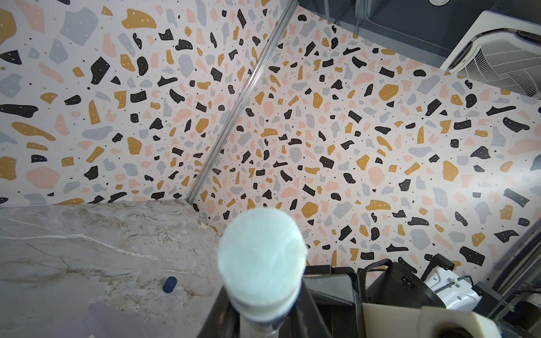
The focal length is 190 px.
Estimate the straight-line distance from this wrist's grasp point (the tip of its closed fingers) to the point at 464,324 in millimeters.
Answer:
111

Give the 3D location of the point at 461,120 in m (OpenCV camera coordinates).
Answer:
(0.627, -0.174, 0.611)

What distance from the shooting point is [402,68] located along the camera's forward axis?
0.682 meters

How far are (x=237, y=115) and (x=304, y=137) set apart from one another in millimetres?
317

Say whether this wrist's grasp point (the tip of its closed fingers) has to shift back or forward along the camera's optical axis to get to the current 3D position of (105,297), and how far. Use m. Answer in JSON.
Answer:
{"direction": "forward", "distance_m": 0.285}

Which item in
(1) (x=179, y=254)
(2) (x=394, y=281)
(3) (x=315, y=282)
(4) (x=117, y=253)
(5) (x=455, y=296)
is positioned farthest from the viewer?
(1) (x=179, y=254)

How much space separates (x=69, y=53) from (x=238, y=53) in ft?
1.603

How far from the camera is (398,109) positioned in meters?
0.677

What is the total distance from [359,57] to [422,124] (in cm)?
32.4

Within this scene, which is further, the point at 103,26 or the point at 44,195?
the point at 44,195

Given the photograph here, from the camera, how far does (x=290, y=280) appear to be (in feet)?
0.160

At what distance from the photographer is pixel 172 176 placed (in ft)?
2.559

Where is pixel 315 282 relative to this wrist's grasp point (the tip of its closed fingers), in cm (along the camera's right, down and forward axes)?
(3.5, 1.7, 3.7)

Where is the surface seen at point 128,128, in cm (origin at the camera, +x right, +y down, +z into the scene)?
(-40.4, -13.5, 55.4)

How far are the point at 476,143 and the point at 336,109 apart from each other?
0.437 metres

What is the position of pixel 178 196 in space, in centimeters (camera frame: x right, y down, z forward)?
(-40.2, 7.7, 86.8)

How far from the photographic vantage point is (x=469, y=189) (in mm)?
585

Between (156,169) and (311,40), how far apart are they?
30.49 inches

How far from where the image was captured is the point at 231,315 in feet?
0.223

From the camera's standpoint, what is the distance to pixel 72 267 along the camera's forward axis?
1.277ft

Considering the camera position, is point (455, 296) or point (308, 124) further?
point (308, 124)

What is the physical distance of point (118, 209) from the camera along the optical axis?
592mm

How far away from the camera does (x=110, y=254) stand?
1.499 ft

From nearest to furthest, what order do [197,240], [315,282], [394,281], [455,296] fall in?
[315,282]
[394,281]
[455,296]
[197,240]

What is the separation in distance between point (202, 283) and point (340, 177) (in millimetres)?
572

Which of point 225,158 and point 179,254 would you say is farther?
point 225,158

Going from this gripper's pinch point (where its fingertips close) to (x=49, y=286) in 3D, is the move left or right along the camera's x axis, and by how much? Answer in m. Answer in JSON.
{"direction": "left", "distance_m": 0.395}
